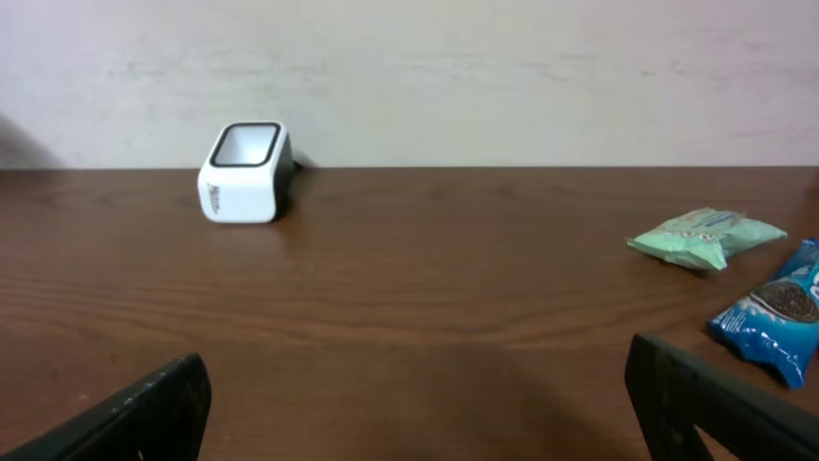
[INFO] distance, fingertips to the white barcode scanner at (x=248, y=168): 406 millimeters
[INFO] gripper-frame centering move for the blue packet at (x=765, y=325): right by 252 millimeters and down by 111 millimeters
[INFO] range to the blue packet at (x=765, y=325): 289 millimeters
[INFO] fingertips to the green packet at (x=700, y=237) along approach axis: 262 millimeters
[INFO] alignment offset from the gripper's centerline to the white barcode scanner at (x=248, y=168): left by 173 millimeters and down by 56 millimeters
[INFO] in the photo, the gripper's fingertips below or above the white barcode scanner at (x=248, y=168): below
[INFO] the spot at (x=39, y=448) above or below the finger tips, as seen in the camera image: below
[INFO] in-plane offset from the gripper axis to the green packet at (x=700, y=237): right by 262 millimeters and down by 89 millimeters
